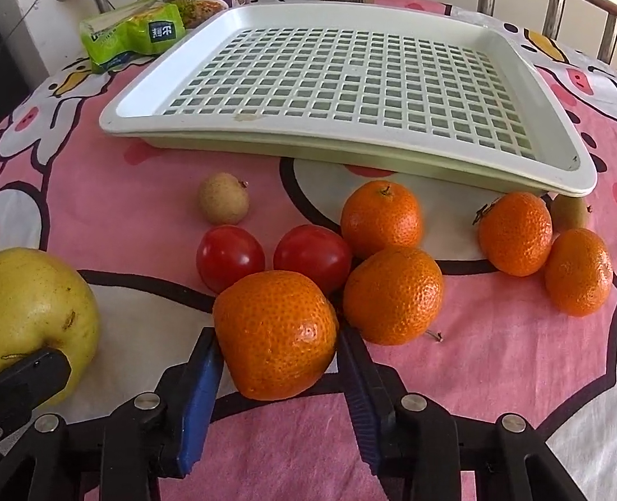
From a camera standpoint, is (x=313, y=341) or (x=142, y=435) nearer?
(x=142, y=435)

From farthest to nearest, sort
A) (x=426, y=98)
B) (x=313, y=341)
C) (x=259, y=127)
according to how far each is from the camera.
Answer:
(x=426, y=98) > (x=259, y=127) > (x=313, y=341)

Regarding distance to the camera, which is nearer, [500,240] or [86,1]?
[500,240]

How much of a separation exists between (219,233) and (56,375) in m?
0.087

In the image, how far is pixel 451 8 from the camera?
39.6cm

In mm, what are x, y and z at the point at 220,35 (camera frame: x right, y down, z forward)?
(-86, -224, 298)

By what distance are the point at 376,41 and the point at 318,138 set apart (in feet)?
0.706

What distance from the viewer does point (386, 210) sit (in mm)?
139

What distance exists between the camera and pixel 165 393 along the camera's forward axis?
3.17 inches

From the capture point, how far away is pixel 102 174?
203 millimetres

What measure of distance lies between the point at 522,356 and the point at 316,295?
3.95 inches

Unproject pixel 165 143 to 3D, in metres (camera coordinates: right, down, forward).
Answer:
(-0.091, -0.070, 0.202)

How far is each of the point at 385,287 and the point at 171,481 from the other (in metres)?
0.109

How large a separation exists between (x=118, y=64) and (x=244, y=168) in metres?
0.256

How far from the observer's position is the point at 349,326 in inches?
4.65

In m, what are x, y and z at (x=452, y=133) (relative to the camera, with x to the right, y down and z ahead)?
(0.093, -0.073, 0.197)

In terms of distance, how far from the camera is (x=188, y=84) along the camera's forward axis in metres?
0.249

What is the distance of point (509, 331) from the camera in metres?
0.135

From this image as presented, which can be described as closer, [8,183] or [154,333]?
[154,333]

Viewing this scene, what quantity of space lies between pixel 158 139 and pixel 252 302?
0.495ft

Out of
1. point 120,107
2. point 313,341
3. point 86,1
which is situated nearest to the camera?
point 313,341

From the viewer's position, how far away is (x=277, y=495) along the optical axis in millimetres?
102

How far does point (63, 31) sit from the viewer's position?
23.34 inches
